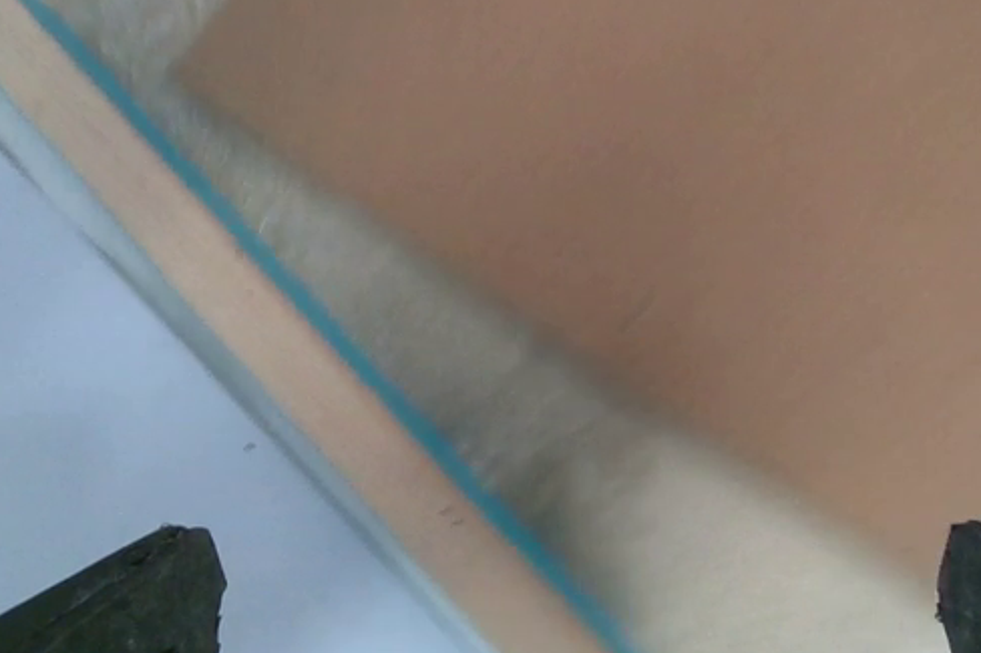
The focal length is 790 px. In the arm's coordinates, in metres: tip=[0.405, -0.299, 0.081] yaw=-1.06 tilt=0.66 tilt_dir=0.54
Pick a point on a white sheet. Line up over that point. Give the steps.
White sheet: pixel (79, 430)
Going straight down, the gripper lands at: (587, 526)
Offset right in the picture ≈ -0.108 m
Offset up in the picture ≈ 0.020 m
Picture right, in the arm's axes = (cos(yaw), sin(yaw)) = (cos(-1.06), sin(-1.06)) = (0.489, -0.872)
Picture up, in the arm's axes = (-sin(yaw), cos(yaw)) = (0.872, 0.489)
Move = offset right × picture right + offset up × picture up = -0.108 × (0.489, -0.872) + 0.020 × (0.872, 0.489) = (-0.035, 0.104) m
New position = tip + move = (0.405, -0.299) + (-0.035, 0.104) = (0.370, -0.195) m
Distance to move = √((-0.035)² + 0.104²) = 0.110 m
Lined up before moving (within 0.02 m)? 0.110 ≥ 0.02, so no
